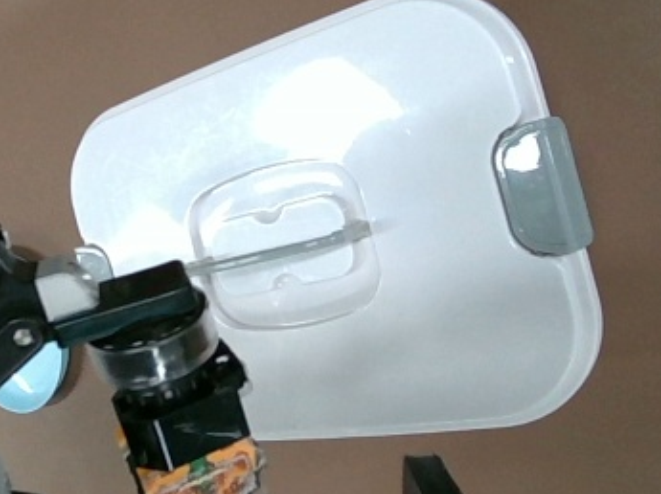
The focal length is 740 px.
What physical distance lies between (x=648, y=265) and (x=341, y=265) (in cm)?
20.6

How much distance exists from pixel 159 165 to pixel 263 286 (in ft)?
0.351

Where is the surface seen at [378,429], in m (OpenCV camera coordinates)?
(0.027, 0.107, 0.451)

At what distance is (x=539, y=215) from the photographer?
1.228 ft

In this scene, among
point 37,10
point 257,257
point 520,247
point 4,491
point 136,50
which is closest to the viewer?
point 4,491

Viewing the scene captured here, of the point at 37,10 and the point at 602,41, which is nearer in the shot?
the point at 602,41

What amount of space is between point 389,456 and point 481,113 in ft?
1.063

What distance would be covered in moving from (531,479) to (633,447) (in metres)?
0.075

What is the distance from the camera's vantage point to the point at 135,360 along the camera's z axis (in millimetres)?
171

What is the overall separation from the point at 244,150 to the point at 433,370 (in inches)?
6.69

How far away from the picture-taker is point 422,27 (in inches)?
15.24

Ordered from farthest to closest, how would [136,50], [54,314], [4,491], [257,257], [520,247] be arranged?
[136,50], [257,257], [520,247], [4,491], [54,314]

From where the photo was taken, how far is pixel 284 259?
0.455 metres

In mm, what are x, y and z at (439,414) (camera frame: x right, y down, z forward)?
(59, 93, 430)

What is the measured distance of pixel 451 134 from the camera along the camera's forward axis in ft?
1.291

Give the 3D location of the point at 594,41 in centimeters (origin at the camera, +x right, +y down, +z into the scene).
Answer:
(16.7, -13.3, 49.1)

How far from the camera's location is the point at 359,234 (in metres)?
0.430

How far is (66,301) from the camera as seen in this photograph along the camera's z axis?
168mm

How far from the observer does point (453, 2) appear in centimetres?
38.1

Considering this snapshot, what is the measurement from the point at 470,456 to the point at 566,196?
27.9cm

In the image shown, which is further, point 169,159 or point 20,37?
point 20,37

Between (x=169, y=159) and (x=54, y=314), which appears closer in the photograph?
(x=54, y=314)

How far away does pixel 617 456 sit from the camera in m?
0.535
